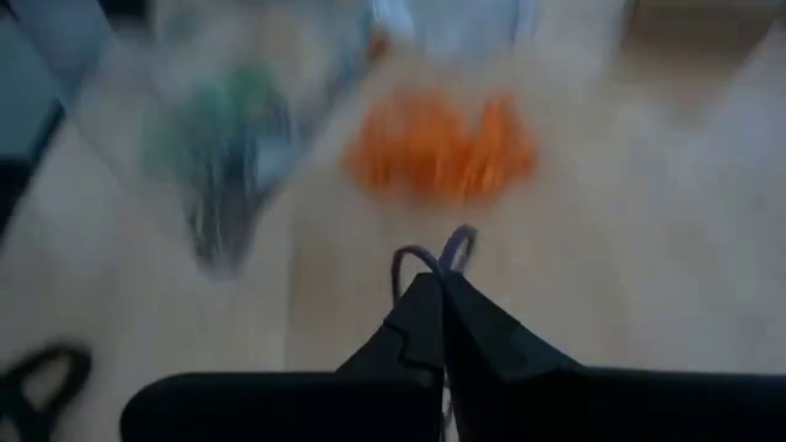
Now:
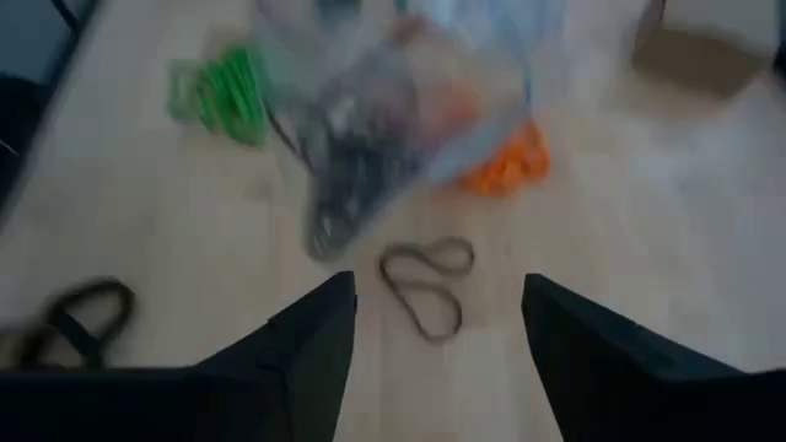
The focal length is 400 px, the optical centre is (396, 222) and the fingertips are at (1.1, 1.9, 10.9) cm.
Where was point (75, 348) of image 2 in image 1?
[16, 427]
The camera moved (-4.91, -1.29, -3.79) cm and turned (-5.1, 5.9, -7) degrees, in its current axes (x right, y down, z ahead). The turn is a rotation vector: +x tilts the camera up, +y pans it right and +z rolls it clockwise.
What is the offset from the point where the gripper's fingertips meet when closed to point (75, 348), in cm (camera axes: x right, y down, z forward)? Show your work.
Match in image 1: (16, 427)
Lens distortion: small
With the camera's turn undone = (16, 427) rotated by (5.1, -5.9, 7) degrees = (-77, 351)
Parallax in x = -77 - 75 = -152 px
Pixels from centre = -77 - 396 = -473 px
Depth = (focal length * move right - pixels from centre * move ahead) / parallax = (400 * (-4.91) - (-473) * (-3.79)) / (-152) = (-1964 - 1792.67) / (-152) = -3756.67 / (-152) = 24.7 cm
Right of the camera ~ -20.1 cm
Down from the camera ~ 7.9 cm
Offset = (right, down, depth) - fingertips = (-20.1, 7.9, 24.7) - (1.1, 1.9, 10.9) = (-21.2, 6.0, 13.8) cm
If I closed now, would that point be between the fingertips? no
